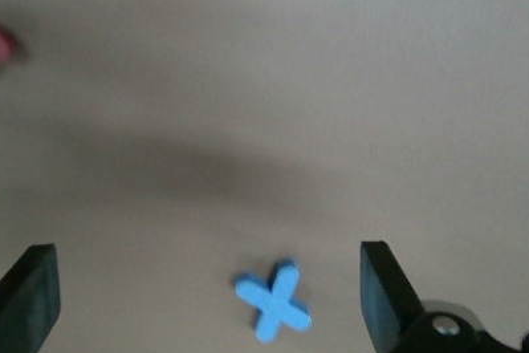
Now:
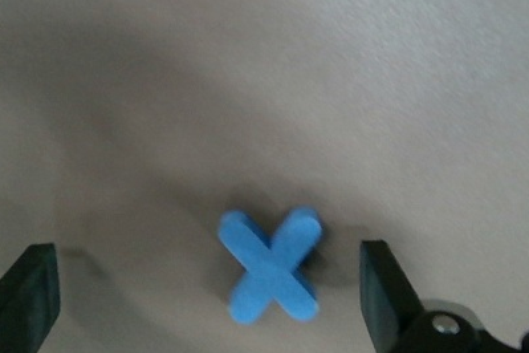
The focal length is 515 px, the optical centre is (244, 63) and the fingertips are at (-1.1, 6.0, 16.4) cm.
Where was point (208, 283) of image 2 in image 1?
[232, 322]
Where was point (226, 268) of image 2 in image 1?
[246, 308]
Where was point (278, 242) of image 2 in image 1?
[273, 286]
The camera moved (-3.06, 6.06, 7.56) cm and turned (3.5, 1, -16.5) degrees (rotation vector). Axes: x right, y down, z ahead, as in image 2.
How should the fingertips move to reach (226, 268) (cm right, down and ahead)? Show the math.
In image 1: (246, 308)
Lens distortion: small
With the camera's turn undone = (246, 308) rotated by (-3.5, -1, 16.5) degrees = (160, 336)
Disparity in y = 336 - 268 = 68 px
Pixels from centre = 336 - 63 = 273 px
Depth = (focal length * move down - pixels from centre * move ahead) / disparity = (515 * 6.06 - 273 * 7.56) / 68 = (3120.9 - 2063.88) / 68 = 1057.02 / 68 = 15.5 cm
Right of the camera = (x - centre x) * depth / focal length = (226 - 244) * 15.5 / 515 = -0.5 cm
Down from the camera = (y - centre y) * depth / focal length = (268 - 63) * 15.5 / 515 = 6.2 cm
From the fingertips = (right, down, depth) - fingertips = (-0.5, 6.2, 15.5) - (-1.1, 6.0, 16.4) = (0.6, 0.2, -0.9) cm
Between the fingers? yes
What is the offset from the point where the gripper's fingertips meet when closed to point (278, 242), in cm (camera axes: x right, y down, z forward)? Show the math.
In image 1: (273, 286)
Lens distortion: small
With the camera's turn undone = (273, 286) rotated by (-3.5, -1, 16.5) degrees = (194, 322)
Disparity in x = 194 - 278 = -84 px
Pixels from centre = 194 - 244 = -50 px
Depth = (focal length * move right - pixels from centre * move ahead) / disparity = (515 * (-3.06) - (-50) * 7.56) / (-84) = (-1575.9 - (-378)) / (-84) = -1197.9 / (-84) = 14.3 cm
Right of the camera = (x - centre x) * depth / focal length = (278 - 244) * 14.3 / 515 = 0.9 cm
Down from the camera = (y - centre y) * depth / focal length = (242 - 63) * 14.3 / 515 = 5.0 cm
From the fingertips = (right, down, depth) - fingertips = (0.9, 5.0, 14.3) - (-1.1, 6.0, 16.4) = (2.0, -1.0, -2.1) cm
Between the fingers? maybe
